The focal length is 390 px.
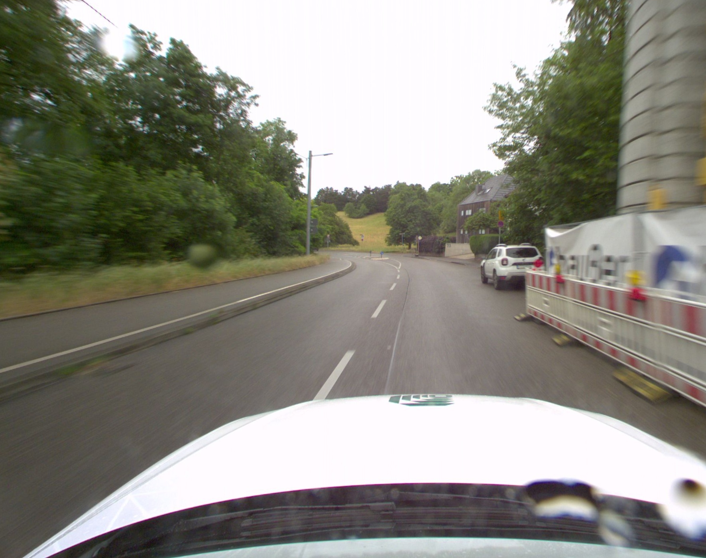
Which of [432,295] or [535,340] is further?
[432,295]

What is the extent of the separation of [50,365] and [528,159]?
1751 centimetres

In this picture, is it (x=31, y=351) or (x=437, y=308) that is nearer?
(x=31, y=351)

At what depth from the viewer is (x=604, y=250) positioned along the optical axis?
4.74 m

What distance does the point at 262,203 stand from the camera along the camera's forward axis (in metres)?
28.4

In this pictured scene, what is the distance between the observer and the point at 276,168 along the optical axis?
4896 cm

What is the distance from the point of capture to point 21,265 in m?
10.3

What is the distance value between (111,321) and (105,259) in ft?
25.4

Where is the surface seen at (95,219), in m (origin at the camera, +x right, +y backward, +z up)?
(-8.17, -14.03, 1.97)

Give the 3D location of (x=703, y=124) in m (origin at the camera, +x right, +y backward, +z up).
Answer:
(3.93, -3.63, 1.69)

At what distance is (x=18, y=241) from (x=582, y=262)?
40.4ft

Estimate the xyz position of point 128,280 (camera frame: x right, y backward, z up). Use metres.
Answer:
(-5.91, -11.68, 0.03)

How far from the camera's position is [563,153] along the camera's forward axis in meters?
11.4

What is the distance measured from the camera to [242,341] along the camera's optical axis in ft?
23.5

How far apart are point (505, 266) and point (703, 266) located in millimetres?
10363

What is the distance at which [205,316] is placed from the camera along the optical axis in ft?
29.8

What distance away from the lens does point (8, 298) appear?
29.5 ft

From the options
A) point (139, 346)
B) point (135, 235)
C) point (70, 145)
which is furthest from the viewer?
point (135, 235)

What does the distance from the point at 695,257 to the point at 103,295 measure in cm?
1179

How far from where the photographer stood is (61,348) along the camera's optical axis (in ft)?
21.1

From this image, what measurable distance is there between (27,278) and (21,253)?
2.23 ft

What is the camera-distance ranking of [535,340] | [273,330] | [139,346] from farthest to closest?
[273,330] → [139,346] → [535,340]
